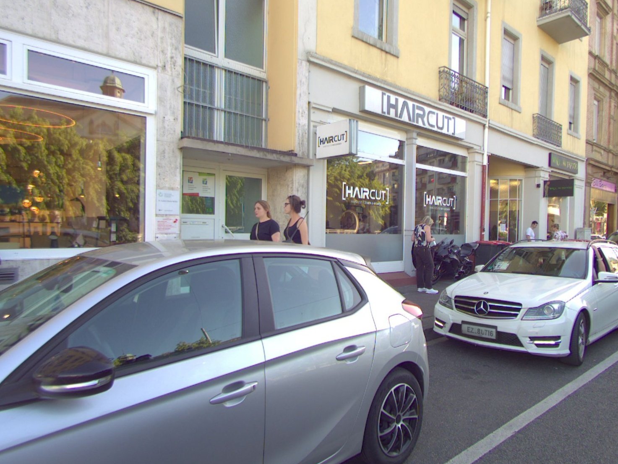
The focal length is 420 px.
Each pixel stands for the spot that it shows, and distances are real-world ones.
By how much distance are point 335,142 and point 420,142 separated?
148 inches

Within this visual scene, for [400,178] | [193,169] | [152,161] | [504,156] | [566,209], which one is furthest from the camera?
[566,209]

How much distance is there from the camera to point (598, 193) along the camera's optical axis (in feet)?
61.5

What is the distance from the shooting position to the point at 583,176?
17535mm

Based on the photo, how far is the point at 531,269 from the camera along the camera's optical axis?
19.0 feet

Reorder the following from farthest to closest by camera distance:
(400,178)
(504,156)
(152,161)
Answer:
(504,156) > (400,178) > (152,161)

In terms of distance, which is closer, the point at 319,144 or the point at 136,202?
the point at 136,202

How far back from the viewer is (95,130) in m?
8.99

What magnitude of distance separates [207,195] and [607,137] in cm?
2038

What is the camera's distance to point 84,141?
9.78 m

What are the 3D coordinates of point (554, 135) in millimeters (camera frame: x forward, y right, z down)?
(15232, 9094, -3423)

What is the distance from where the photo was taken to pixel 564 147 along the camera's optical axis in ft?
52.3

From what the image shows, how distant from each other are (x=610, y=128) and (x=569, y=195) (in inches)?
210

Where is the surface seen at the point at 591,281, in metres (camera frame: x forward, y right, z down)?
(5.26, 3.61, 0.60)

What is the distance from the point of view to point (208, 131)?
7.52 metres

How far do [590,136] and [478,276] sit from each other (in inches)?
644

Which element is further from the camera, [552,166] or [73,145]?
[552,166]

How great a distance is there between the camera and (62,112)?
6.22 meters

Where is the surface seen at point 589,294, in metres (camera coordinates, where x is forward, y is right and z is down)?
(5.02, 3.43, 0.74)

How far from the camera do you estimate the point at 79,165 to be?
10161mm

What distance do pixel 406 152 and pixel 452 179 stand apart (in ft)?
9.20

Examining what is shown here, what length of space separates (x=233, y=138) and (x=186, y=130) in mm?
993
